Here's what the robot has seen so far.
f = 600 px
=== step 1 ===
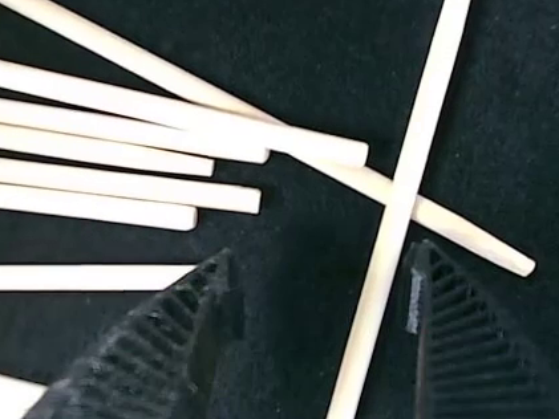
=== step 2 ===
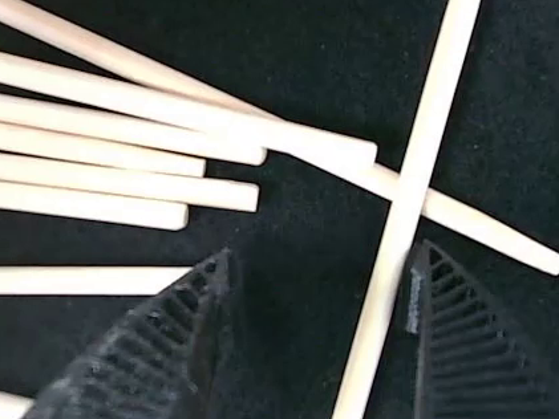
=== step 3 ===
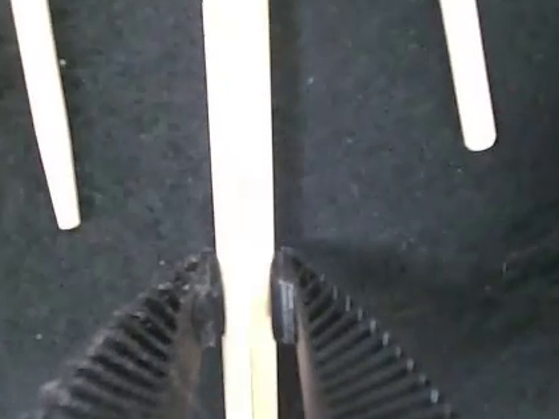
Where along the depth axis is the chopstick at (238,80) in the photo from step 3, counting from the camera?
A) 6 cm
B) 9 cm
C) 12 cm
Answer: C)
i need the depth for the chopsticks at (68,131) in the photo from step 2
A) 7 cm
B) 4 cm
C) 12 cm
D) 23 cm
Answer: C)
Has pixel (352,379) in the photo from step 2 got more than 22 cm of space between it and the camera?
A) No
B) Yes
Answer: A)
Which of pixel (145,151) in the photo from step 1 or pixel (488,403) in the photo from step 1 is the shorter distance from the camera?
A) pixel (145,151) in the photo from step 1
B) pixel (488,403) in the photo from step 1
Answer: B)
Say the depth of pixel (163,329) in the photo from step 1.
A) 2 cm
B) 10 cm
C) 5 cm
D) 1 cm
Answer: B)
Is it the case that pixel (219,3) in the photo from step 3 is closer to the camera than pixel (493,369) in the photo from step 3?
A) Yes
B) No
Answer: A)
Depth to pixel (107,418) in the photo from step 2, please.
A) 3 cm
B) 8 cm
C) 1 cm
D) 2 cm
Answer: B)
